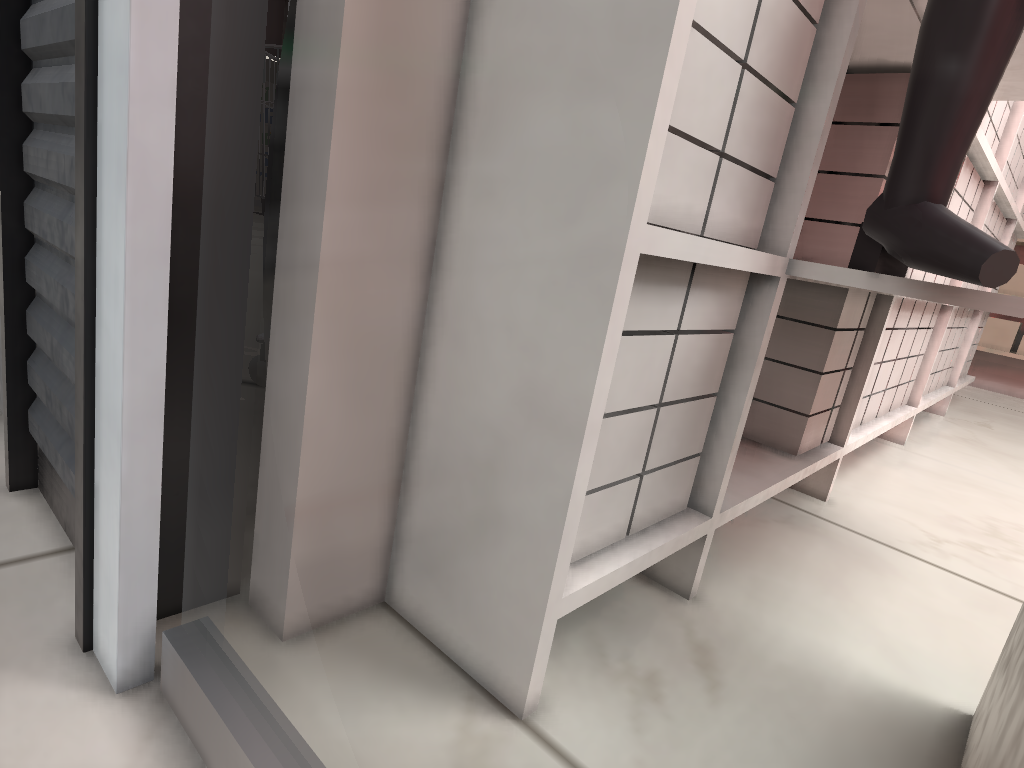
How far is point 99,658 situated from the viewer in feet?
2.427

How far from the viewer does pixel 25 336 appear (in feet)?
3.318

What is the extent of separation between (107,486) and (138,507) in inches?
1.81

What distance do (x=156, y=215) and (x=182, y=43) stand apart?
0.211 meters

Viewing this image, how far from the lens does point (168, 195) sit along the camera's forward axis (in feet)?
1.938

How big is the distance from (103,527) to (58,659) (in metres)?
0.195

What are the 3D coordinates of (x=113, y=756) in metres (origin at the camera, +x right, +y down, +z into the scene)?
(-0.408, 0.381, 0.632)

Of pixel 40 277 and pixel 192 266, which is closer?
pixel 192 266

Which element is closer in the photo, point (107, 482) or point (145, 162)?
point (145, 162)

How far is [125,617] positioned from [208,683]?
131 millimetres

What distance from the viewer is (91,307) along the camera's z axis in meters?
0.650

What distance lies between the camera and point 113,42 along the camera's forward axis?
1.835 feet

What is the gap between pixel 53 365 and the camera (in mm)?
951

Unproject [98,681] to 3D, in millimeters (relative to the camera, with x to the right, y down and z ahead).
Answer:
(-480, 346, 717)

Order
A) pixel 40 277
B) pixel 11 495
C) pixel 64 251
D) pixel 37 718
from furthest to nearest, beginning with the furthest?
pixel 11 495 > pixel 40 277 > pixel 64 251 > pixel 37 718

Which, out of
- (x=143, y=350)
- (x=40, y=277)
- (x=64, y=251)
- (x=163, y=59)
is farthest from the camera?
(x=40, y=277)

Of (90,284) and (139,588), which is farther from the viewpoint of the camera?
(139,588)

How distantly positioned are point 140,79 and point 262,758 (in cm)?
62.4

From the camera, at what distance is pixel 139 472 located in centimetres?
64.8

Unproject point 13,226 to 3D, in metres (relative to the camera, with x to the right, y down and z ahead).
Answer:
(-0.774, -0.245, 0.959)

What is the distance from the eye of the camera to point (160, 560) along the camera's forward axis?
80.7 cm

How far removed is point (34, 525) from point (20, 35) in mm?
739

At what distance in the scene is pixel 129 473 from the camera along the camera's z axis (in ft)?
2.103
